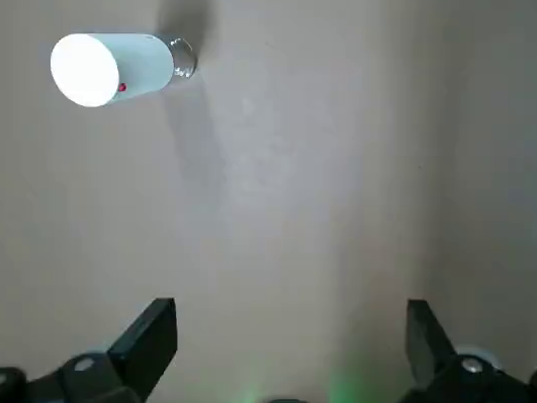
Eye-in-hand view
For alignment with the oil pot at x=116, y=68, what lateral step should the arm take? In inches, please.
6 inches to the left

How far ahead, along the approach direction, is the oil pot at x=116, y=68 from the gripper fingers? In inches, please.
7 inches

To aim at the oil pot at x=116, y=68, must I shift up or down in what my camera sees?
up

